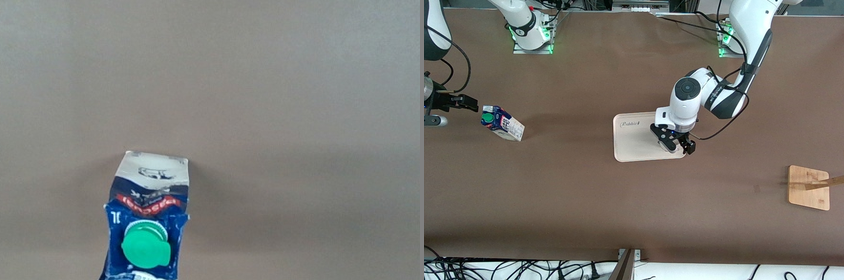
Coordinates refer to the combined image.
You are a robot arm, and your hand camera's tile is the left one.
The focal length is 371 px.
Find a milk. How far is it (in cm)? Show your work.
Location: (143, 234)
Opposite edges: (107, 225), (181, 233)
Size in the image = √((181 − 107)² + (233 − 225)²) = 74 px
Real size ≈ 5.4 cm
Depth = focal length × real size ÷ size in the image = 371 × 5.4 ÷ 74 = 27.1 cm
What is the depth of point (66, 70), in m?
0.41
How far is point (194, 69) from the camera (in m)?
0.41
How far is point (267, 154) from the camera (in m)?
0.44
